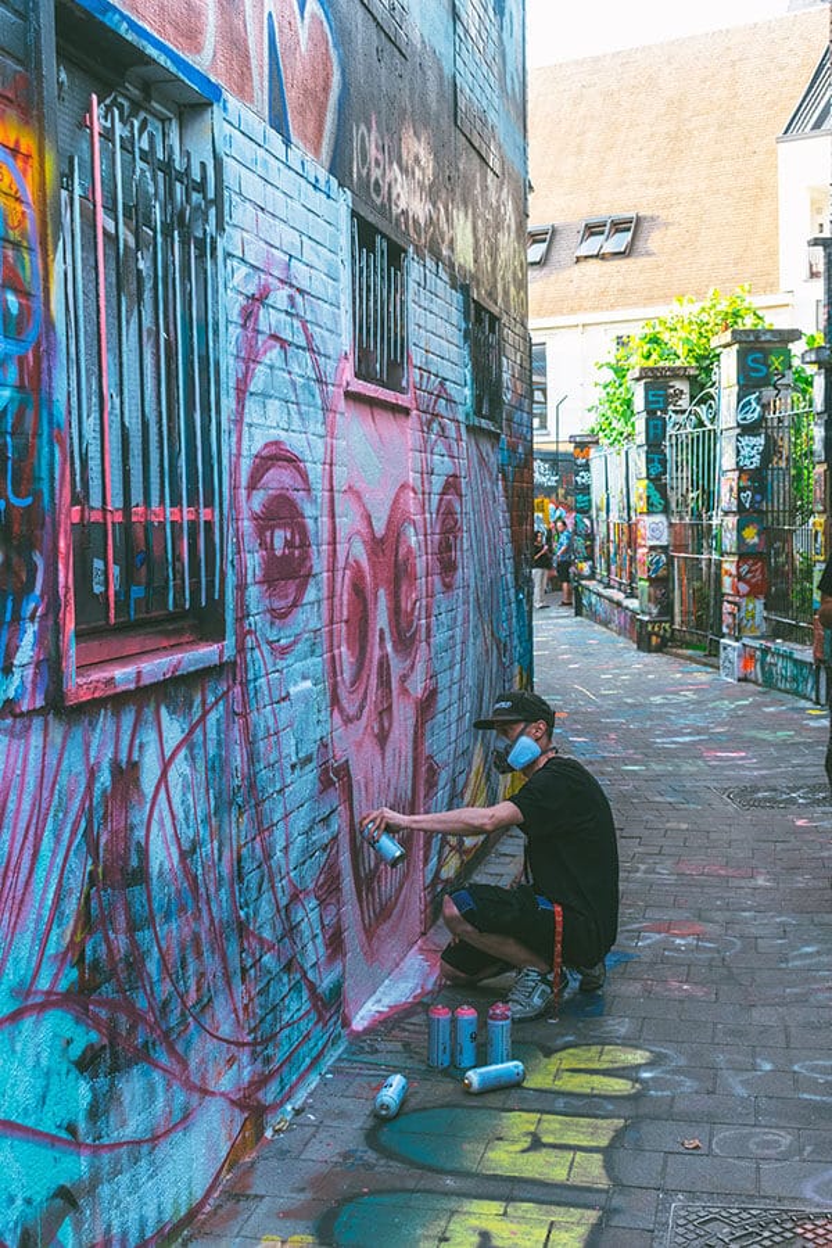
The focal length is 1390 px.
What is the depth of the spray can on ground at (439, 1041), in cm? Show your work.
Opposite edges: (440, 1005), (439, 1069)
Physical size: about 23.6 cm
Apparent size = sqrt((440 - 439)^2 + (1069 - 1005)^2) = 64 px
Depth = focal length * physical size / apparent size = 1390 * 23.6 / 64 = 512.6 cm
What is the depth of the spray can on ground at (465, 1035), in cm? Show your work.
Opposite edges: (466, 1005), (464, 1072)
Physical size: about 24.3 cm
Apparent size = sqrt((466 - 464)^2 + (1072 - 1005)^2) = 67 px
Depth = focal length * physical size / apparent size = 1390 * 24.3 / 67 = 504.1 cm
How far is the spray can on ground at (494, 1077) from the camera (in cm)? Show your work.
Opposite edges: (462, 1084), (525, 1071)
Physical size: about 22.2 cm
Apparent size = sqrt((525 - 462)^2 + (1084 - 1071)^2) = 64 px
Depth = focal length * physical size / apparent size = 1390 * 22.2 / 64 = 482.2 cm
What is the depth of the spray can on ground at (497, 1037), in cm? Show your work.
Opposite edges: (499, 1002), (498, 1064)
Physical size: about 22.5 cm
Apparent size = sqrt((499 - 498)^2 + (1064 - 1002)^2) = 62 px
Depth = focal length * physical size / apparent size = 1390 * 22.5 / 62 = 504.4 cm
